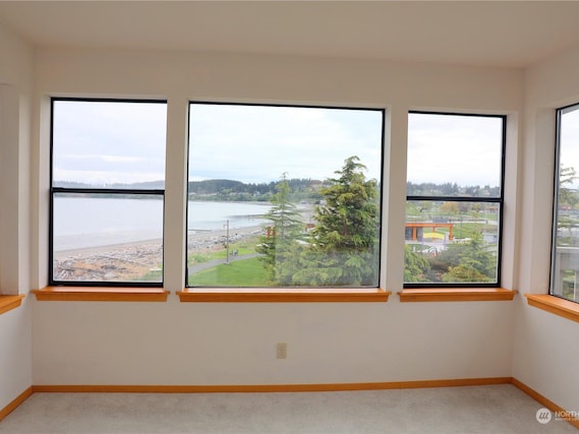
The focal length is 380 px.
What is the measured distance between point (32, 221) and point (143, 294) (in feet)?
3.14

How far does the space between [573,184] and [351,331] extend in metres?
1.95

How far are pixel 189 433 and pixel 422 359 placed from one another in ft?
5.91

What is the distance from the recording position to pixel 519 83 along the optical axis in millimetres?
3047

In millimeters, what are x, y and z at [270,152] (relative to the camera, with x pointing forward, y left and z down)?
(3059, 155, -510)

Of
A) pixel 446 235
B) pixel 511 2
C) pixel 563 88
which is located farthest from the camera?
pixel 446 235

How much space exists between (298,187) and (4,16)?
217cm

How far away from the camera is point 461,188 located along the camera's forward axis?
3.19 metres

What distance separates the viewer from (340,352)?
297 cm

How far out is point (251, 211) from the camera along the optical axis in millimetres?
3068

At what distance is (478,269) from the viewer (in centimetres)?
323

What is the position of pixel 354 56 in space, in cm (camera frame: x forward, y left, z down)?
(284, -48, -119)

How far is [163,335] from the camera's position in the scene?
2.86 m

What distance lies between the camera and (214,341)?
289cm

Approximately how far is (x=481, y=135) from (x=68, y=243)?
3407 mm

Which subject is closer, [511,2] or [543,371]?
[511,2]

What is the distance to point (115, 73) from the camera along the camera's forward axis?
2.76m

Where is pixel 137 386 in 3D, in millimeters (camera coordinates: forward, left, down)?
(2853, 1129, 1264)

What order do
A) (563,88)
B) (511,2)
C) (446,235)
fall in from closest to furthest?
1. (511,2)
2. (563,88)
3. (446,235)

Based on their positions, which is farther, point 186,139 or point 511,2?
point 186,139

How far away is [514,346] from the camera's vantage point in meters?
3.14

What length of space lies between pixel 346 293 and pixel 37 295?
2.27 metres

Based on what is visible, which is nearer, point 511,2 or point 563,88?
point 511,2
